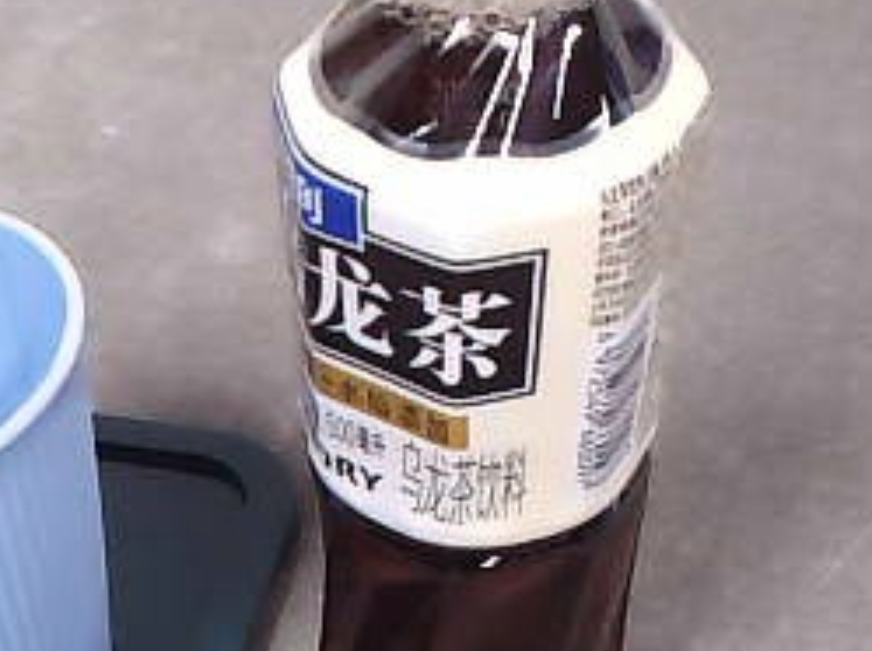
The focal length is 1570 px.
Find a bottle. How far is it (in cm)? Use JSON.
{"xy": [492, 113], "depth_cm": 20.4}
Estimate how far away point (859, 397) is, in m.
0.398
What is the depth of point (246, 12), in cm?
54.1
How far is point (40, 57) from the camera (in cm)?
53.5
